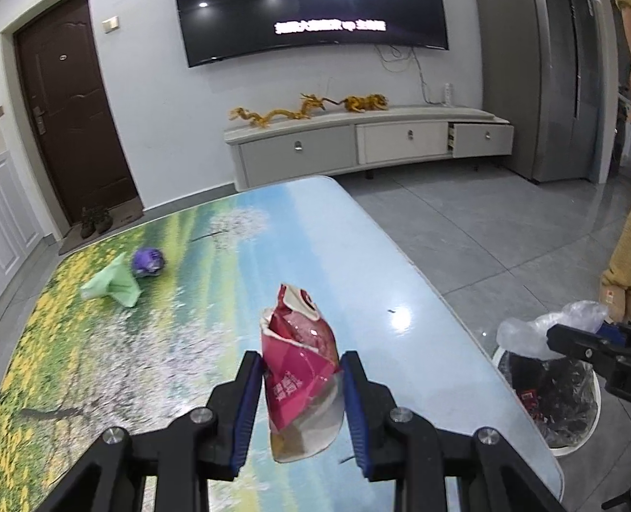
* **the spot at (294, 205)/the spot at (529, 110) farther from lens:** The spot at (529, 110)
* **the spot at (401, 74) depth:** 5.1 ft
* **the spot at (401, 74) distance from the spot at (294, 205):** 5.3 ft
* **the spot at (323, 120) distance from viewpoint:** 4.5 ft
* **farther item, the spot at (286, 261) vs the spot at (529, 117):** The spot at (529, 117)
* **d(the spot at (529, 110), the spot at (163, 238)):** 6.9 ft
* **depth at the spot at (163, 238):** 1.4 ft
